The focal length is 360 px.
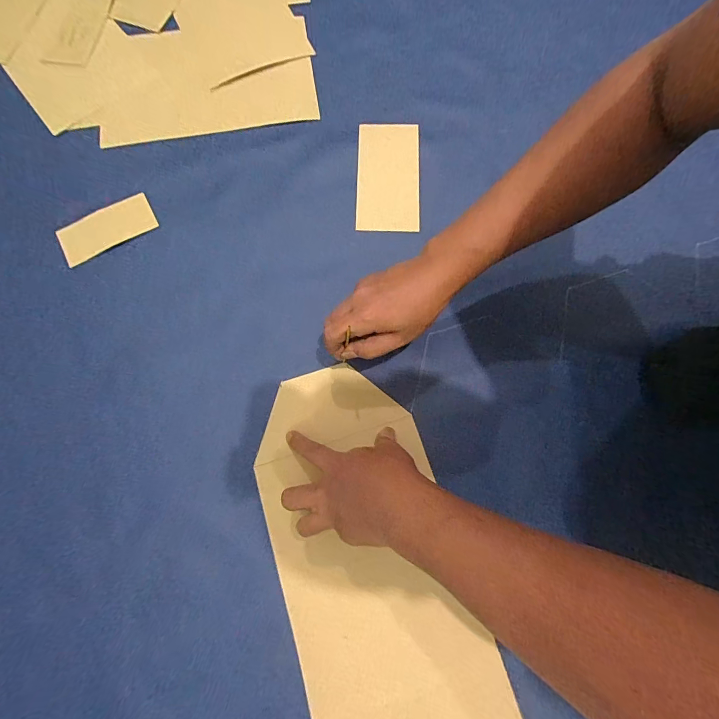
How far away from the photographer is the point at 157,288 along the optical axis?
1.508ft

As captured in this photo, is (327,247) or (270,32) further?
(270,32)

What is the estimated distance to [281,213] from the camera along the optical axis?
18.35 inches

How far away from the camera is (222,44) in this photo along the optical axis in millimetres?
537

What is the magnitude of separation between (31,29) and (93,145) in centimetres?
25.1

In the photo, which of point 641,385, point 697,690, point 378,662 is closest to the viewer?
point 697,690

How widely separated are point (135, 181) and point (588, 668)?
0.643m

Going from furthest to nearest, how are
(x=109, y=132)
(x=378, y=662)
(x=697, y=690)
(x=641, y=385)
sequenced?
1. (x=109, y=132)
2. (x=641, y=385)
3. (x=378, y=662)
4. (x=697, y=690)

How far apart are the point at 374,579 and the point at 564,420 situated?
0.268 meters

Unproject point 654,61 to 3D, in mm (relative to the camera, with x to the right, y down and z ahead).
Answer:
(205, -206, 251)

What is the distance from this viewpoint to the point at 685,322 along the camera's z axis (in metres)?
0.418

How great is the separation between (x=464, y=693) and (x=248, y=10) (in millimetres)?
903

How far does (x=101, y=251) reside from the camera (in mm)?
459

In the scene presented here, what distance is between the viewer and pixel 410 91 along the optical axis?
1.688 ft

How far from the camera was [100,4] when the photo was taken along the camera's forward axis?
1.804 feet

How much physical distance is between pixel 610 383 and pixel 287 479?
0.376 m

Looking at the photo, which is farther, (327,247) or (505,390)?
(327,247)

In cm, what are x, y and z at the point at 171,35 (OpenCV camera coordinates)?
(-28.4, -48.9, 54.6)

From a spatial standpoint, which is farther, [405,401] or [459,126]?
[459,126]

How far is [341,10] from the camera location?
21.93 inches

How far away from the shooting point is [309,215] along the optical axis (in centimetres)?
46.3

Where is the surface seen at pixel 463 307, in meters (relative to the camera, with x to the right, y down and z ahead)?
(0.125, -0.062, 0.434)

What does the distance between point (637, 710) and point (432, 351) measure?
0.315m
